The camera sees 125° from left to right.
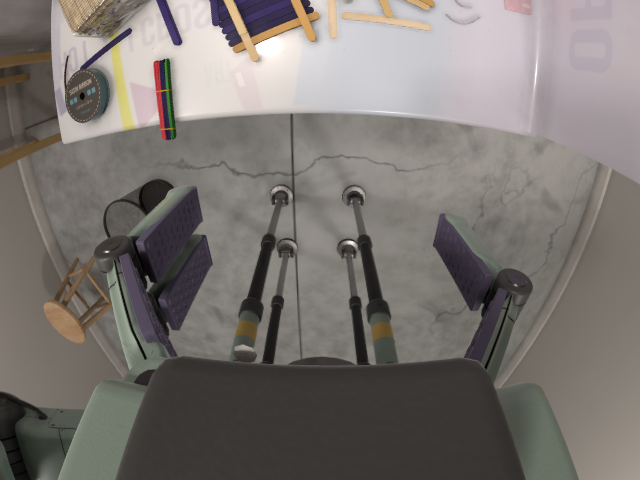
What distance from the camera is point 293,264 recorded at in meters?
1.372

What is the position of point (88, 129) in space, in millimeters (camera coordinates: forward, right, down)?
(339, -368, -176)

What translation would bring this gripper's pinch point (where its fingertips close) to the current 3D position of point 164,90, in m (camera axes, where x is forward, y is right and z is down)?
(0.180, -0.205, -0.193)

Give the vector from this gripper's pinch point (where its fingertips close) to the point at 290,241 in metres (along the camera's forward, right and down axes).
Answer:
(1.149, -0.130, 0.011)

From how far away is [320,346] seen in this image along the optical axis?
168.5cm

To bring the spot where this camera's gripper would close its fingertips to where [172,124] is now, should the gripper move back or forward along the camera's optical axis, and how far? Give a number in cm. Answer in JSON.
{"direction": "forward", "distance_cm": 20.6}

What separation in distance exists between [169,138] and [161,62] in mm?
108

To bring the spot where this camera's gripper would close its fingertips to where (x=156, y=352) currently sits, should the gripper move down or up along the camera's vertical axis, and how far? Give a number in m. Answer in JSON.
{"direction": "down", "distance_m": 0.029}

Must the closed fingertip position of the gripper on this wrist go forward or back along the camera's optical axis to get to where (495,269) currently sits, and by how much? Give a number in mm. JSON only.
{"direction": "back", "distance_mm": 38}

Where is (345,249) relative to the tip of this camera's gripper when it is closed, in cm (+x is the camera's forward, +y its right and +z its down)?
(114.8, 11.2, 4.6)

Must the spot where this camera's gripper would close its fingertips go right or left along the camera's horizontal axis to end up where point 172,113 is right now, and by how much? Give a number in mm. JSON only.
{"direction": "left", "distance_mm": 199}

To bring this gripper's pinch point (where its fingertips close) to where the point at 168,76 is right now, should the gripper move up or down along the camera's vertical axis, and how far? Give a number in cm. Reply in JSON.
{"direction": "up", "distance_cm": 21.1}

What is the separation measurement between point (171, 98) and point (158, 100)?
0.061 feet

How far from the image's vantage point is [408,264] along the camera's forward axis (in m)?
1.371

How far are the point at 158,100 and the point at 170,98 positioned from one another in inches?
0.70

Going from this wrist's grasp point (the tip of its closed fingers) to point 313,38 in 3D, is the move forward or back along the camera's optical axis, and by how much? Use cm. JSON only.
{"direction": "forward", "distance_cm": 15.6}

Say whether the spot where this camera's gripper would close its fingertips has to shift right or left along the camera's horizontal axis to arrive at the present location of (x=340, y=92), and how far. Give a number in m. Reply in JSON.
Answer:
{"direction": "right", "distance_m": 0.025}

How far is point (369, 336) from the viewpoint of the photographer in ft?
5.376

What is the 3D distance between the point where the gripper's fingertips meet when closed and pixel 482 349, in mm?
86

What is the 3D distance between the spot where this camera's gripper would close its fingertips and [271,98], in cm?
27.5
